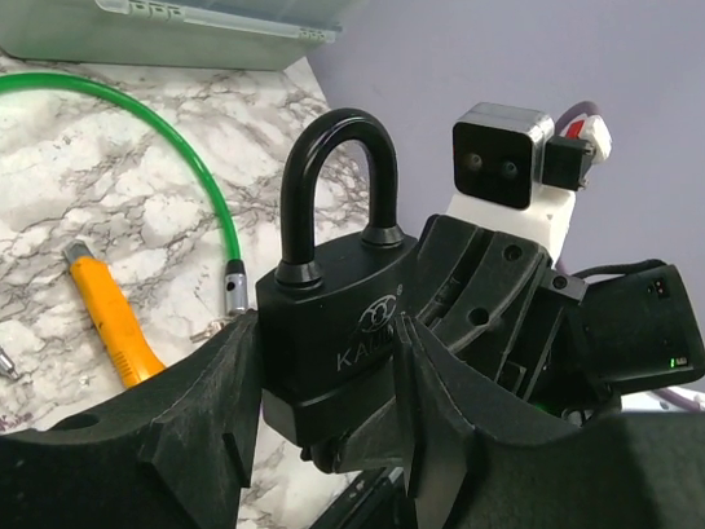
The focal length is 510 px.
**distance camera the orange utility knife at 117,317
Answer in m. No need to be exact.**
It's roughly 0.40 meters from the lens.

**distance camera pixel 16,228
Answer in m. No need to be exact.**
It's roughly 0.38 meters from the lens.

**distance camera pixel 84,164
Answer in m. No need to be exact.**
It's roughly 0.45 meters from the lens.

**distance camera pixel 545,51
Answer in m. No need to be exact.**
It's roughly 0.67 meters from the lens.

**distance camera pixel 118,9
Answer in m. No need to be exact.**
It's roughly 0.40 meters from the lens.

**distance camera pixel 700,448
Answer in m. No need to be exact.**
It's roughly 0.03 meters from the lens.

